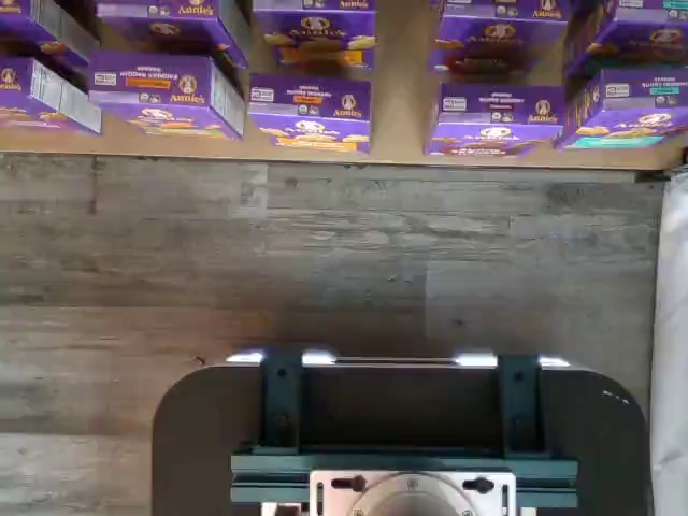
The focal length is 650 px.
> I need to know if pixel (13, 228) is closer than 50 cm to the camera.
No
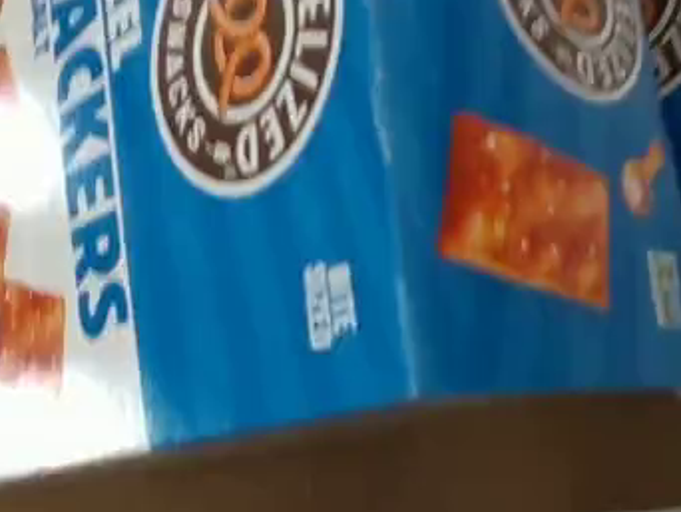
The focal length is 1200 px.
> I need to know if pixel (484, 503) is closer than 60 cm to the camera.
Yes
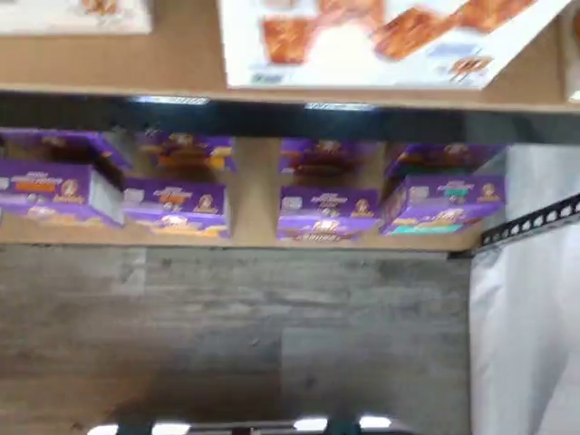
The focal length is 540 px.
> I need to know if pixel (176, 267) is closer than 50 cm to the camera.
No
